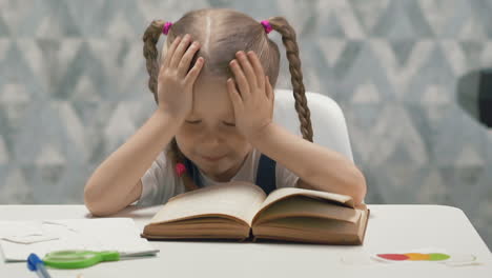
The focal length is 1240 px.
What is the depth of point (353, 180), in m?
1.717
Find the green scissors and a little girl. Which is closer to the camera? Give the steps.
Green scissors: at (84, 258), depth ≈ 139.6 cm
Little girl: at (217, 118), depth ≈ 170.9 cm
Comparison: 139.6 < 170.9
Closer: green scissors
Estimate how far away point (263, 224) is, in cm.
151.2
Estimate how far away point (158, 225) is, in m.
1.524
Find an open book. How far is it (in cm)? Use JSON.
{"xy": [260, 215], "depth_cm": 152.5}
